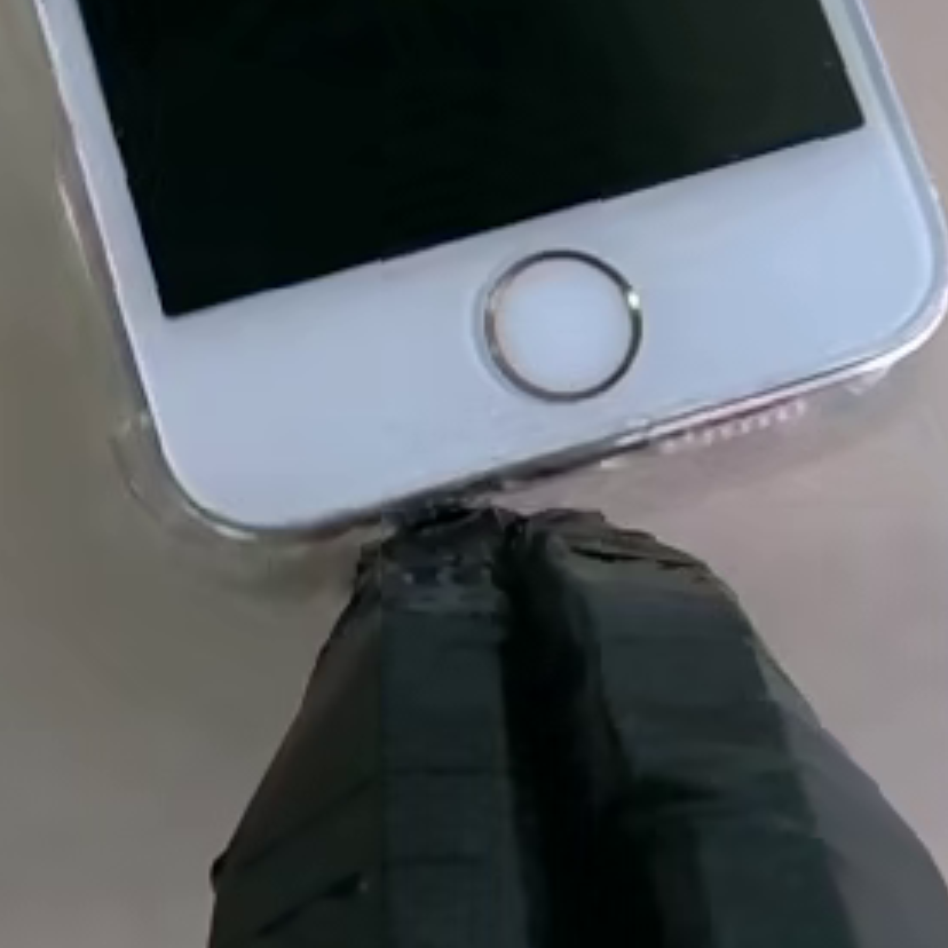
How wide do my fingers need to spread to hold the home button?
A) 11.3cm
B) 5.2cm
C) 2.4cm
D) 1.1cm
Answer: D)
What's the distance to the home button from the camera position?
A) 2.4cm
B) 1.2cm
C) 4.9cm
D) 9.8cm
Answer: D)
